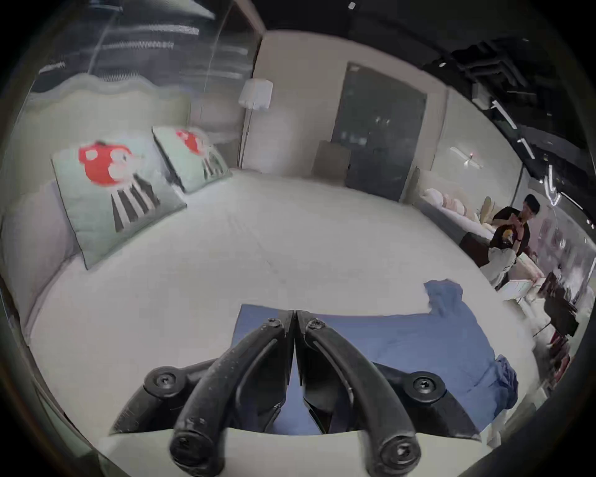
Relative to the camera, pixel x=444, y=217 sits at a depth of 1.8 m.
Relative to the camera, pixel x=382, y=164 sits at a depth of 2.5 m.
Relative to the camera, pixel x=364, y=89 sits at a depth of 1.9 m.
Relative to the camera, pixel x=204, y=192 sits at a depth of 0.7 m.
